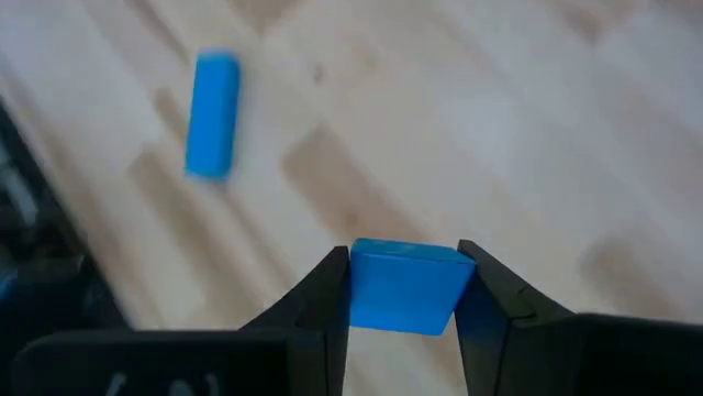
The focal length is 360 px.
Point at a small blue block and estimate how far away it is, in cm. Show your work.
Pixel: (411, 276)
Edge pixels: (404, 331), (414, 243)
Apparent size = sqrt((414 - 404)^2 + (331 - 243)^2) = 89 px
Physical size ≈ 2.4 cm
Depth = focal length * physical size / apparent size = 360 * 2.4 / 89 = 9.7 cm
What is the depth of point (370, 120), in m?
0.210
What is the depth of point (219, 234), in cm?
22.4
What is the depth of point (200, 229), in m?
0.227
